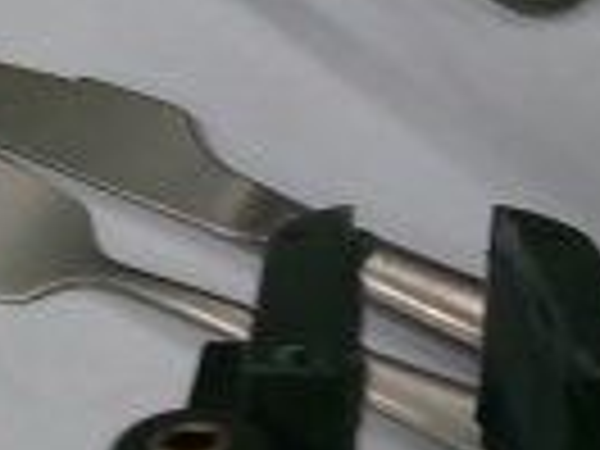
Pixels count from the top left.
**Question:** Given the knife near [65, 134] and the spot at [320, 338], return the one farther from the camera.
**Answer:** knife near [65, 134]

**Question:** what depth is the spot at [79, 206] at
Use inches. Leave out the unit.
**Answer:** 6.9

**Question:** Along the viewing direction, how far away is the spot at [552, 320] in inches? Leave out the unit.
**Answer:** 3.1

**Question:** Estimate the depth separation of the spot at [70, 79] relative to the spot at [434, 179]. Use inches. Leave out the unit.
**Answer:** 1.0

